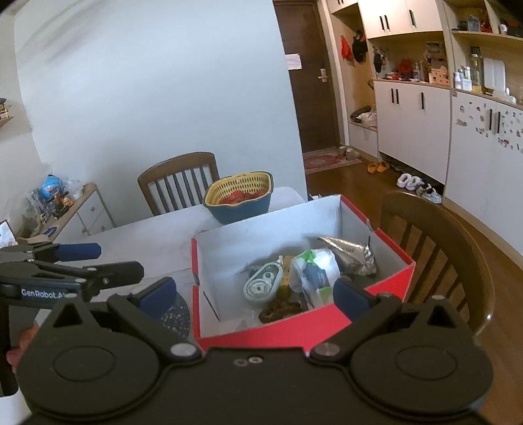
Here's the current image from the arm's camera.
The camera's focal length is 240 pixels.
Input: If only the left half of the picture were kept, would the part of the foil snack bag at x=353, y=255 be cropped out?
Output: Yes
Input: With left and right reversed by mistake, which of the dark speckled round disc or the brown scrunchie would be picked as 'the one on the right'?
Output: The dark speckled round disc
